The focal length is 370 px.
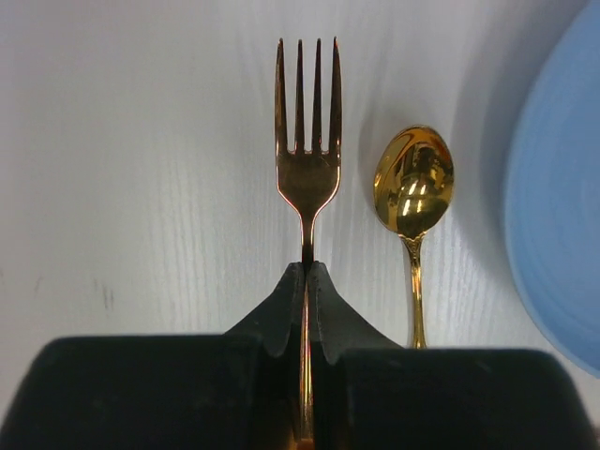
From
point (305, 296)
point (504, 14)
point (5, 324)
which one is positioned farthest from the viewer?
point (5, 324)

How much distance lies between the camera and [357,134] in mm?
158

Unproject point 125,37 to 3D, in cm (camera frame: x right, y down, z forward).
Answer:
(-7.6, -7.9, 15.3)

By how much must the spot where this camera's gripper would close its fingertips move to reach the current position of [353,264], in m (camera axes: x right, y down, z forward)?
(0.023, 0.000, 0.026)

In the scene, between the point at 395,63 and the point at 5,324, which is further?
the point at 5,324

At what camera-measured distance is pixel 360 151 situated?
0.160 meters

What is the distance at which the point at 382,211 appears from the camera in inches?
6.13

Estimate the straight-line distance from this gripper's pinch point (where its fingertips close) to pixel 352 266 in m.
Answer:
0.035

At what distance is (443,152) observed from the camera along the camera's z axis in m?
0.139

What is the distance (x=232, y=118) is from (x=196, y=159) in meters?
0.025

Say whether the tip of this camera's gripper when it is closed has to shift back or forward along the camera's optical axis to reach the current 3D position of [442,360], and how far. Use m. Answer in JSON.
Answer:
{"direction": "back", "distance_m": 0.117}

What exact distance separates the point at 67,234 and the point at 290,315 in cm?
14.5

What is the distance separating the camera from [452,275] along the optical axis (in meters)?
0.174

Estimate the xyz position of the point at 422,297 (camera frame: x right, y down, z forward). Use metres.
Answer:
(0.057, 0.035, 0.179)

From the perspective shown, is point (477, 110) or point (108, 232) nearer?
point (477, 110)

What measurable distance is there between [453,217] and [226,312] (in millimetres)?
120

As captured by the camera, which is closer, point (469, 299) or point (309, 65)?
point (309, 65)

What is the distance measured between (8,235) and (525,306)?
24.4 centimetres

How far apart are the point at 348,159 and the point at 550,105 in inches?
3.33

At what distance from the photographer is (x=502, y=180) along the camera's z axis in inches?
6.30

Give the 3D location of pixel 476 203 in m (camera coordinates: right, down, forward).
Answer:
(0.077, -0.010, 0.164)

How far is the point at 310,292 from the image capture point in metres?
0.109

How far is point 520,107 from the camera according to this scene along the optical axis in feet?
0.497

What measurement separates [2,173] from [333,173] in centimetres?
16.0

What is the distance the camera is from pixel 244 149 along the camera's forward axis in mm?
163

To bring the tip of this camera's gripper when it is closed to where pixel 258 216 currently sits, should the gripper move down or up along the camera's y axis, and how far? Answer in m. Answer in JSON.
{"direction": "up", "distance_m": 0.024}

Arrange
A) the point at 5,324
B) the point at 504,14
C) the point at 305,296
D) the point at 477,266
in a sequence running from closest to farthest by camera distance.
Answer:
the point at 305,296 < the point at 504,14 < the point at 477,266 < the point at 5,324
